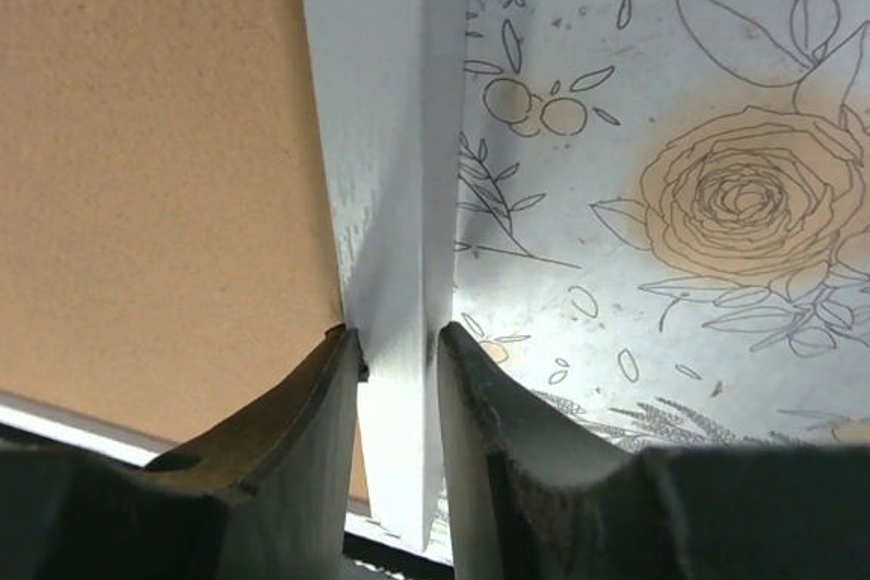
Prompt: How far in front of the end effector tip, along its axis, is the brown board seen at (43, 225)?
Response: roughly 3.7 centimetres

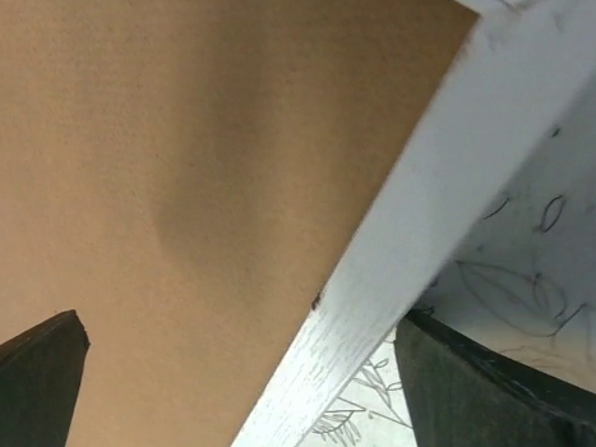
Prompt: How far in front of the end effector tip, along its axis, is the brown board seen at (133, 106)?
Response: roughly 5.6 centimetres

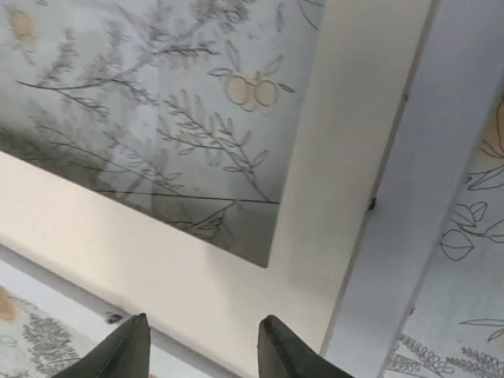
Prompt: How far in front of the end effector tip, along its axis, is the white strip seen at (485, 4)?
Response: roughly 2.7 centimetres

